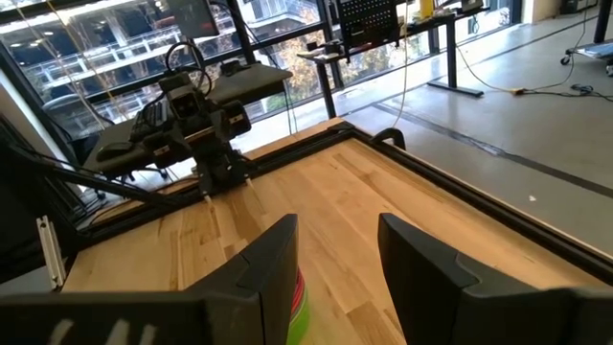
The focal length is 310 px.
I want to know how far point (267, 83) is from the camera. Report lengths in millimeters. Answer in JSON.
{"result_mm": 1141}

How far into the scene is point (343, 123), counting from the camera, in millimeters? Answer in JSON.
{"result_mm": 937}

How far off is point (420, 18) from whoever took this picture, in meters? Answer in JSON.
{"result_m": 2.798}

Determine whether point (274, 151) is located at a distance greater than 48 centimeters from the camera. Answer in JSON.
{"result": true}

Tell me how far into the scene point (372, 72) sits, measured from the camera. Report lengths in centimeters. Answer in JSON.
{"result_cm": 434.8}

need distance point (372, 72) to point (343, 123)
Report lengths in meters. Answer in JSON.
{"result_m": 3.713}

